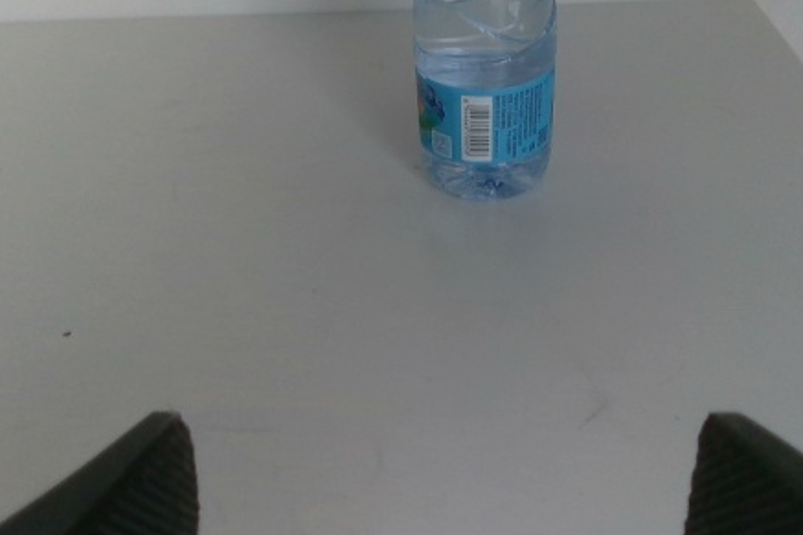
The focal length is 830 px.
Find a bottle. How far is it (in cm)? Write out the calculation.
Location: (487, 81)
Edges: (414, 57), (555, 57)
Size in pixels = 555 − 414 = 141 px
True size ≈ 6.4 cm
Depth = focal length × true size / size in pixels = 830 × 6.4 / 141 = 37.7 cm
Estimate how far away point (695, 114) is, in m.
0.48
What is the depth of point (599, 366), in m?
0.32
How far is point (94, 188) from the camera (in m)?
0.44
